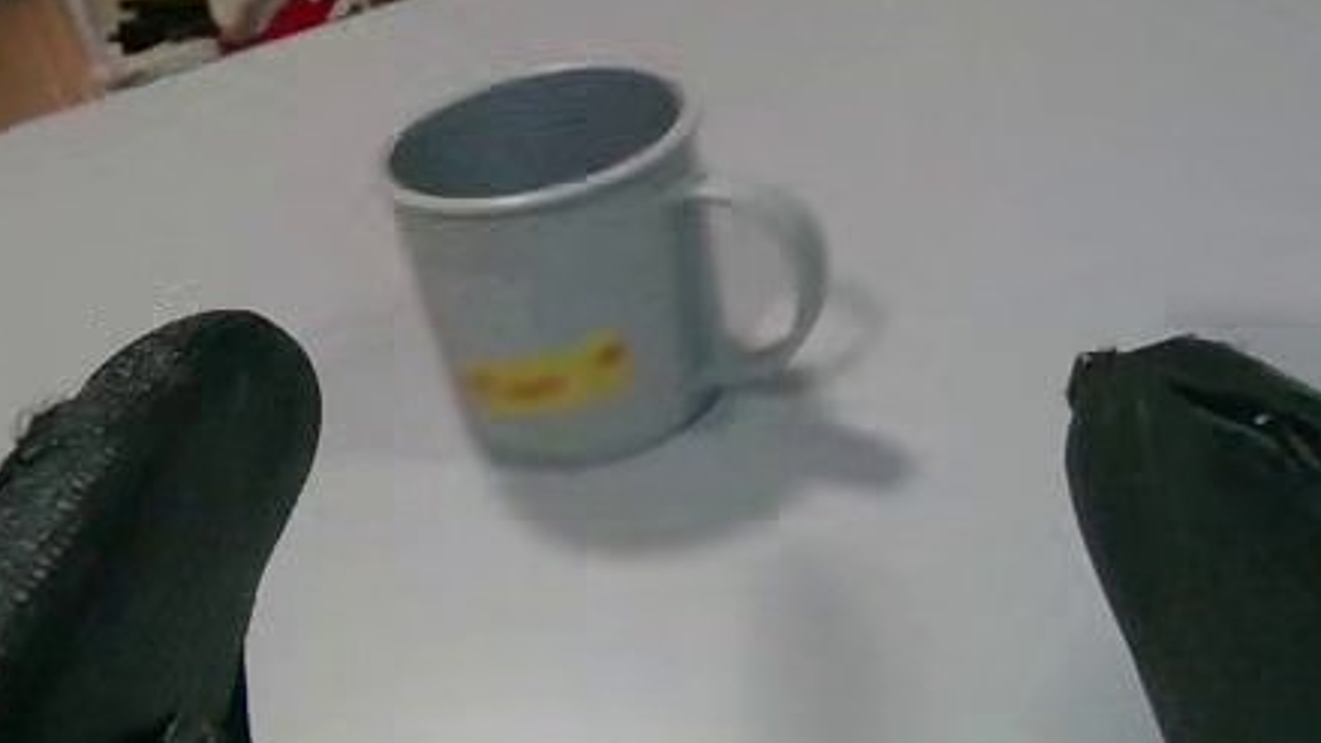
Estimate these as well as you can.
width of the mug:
9.1 centimetres
